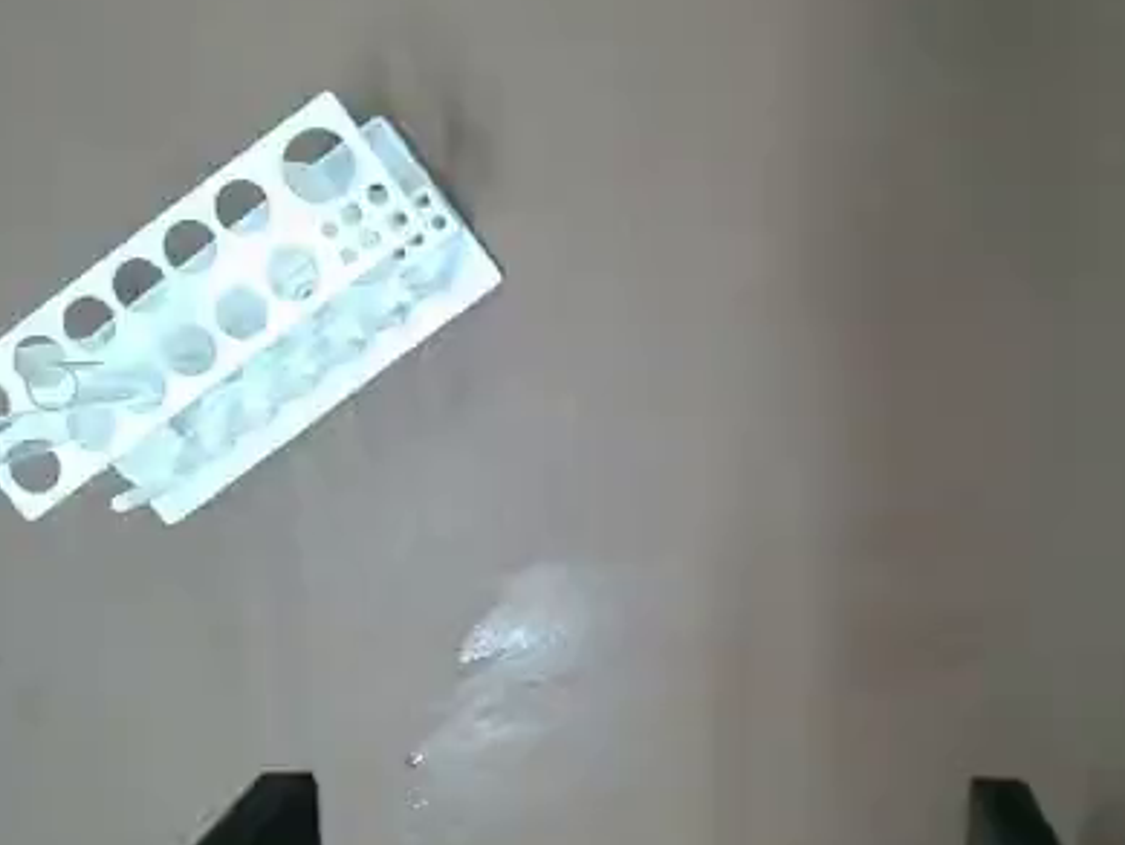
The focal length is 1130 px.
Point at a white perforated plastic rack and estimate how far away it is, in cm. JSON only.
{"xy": [316, 256], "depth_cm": 47.2}
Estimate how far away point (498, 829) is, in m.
0.622
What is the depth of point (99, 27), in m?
0.546
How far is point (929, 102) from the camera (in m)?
0.559
